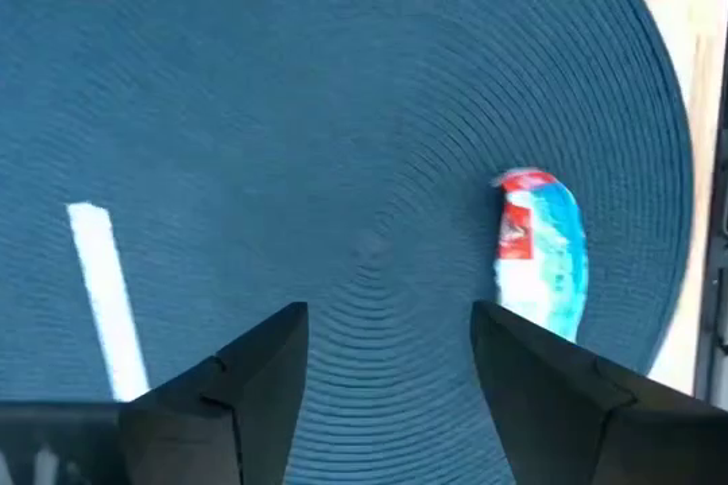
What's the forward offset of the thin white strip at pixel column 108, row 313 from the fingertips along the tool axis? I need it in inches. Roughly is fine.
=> Something like 3 in.
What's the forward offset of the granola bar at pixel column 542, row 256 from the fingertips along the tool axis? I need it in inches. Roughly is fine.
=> Something like 4 in.
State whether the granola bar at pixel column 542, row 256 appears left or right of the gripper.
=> Hmm, right.
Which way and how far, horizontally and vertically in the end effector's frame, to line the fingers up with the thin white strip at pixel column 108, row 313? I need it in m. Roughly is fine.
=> The gripper should go 0.12 m left and 0.04 m down.
